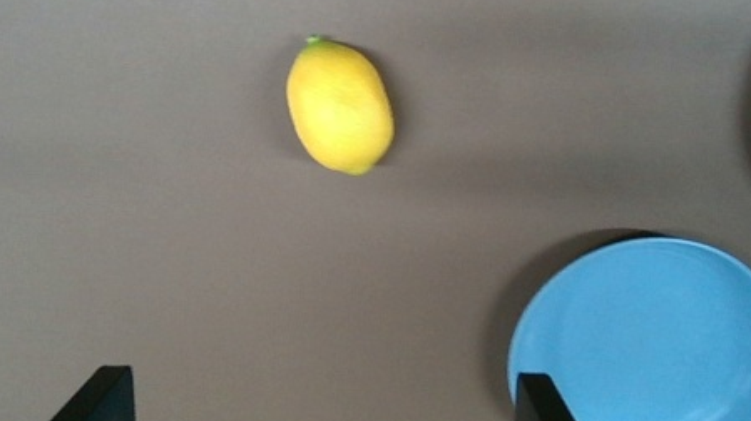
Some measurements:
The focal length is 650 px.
(1) Which sideways direction, as seen in the image, moves the gripper away from the round blue plate at (656, 334)?
Solution: Left.
(2) Taking the round blue plate at (656, 334) as the fixed target, in which direction, right or left, must the lemon travel within the frame?
Solution: Right.
(3) The lemon stays where it is. Does the round blue plate at (656, 334) need to move up or down in the image to get there?
Solution: Up.
(4) Would the fingertips overshoot the round blue plate at (656, 334) if the gripper advanced 700 mm? Answer yes or no.
Solution: Yes.
